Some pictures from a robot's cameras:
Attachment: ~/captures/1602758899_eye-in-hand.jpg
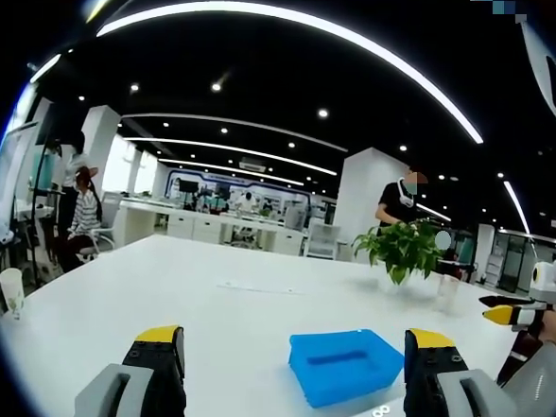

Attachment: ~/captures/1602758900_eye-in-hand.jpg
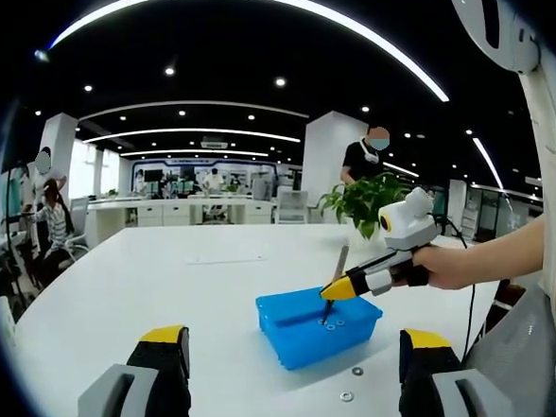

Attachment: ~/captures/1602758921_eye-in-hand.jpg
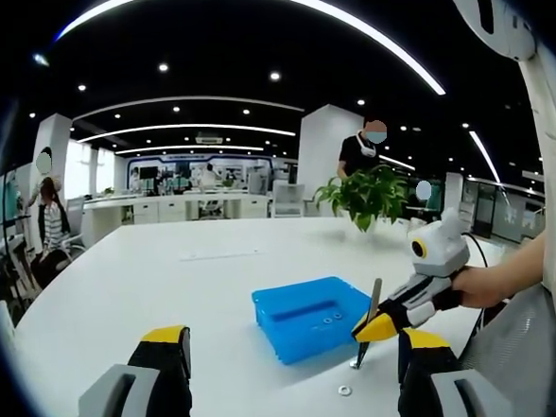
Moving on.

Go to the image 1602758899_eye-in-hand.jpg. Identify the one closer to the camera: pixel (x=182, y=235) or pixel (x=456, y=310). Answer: pixel (x=456, y=310)
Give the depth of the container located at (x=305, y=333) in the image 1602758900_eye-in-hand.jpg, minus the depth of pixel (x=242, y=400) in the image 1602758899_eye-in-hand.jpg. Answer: 107 millimeters
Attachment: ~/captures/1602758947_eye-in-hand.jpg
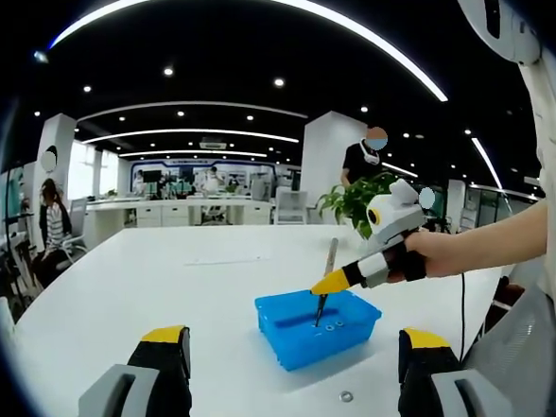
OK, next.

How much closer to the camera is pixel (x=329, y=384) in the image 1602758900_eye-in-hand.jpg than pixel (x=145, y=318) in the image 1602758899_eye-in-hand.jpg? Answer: 113 millimeters
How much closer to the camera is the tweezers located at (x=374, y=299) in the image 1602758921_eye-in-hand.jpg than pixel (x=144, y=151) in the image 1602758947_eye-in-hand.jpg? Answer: 4852 millimeters
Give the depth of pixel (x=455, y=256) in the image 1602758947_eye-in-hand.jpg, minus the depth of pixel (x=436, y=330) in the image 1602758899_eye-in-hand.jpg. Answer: -185 millimeters
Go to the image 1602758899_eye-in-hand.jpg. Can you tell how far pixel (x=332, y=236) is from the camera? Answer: ~3031 millimeters
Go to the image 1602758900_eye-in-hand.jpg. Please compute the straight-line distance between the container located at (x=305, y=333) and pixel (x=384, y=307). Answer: ~195 millimeters
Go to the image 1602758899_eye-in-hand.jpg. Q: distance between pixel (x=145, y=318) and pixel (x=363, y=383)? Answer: ~389 millimeters
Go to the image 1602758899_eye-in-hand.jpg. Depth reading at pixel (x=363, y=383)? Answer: ~167 millimeters
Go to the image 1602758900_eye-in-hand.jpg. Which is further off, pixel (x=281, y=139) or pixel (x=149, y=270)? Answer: pixel (x=281, y=139)
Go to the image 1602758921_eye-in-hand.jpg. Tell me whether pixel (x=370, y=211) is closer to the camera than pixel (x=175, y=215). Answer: yes
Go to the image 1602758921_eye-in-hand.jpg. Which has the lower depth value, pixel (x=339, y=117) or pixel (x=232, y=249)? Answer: pixel (x=232, y=249)
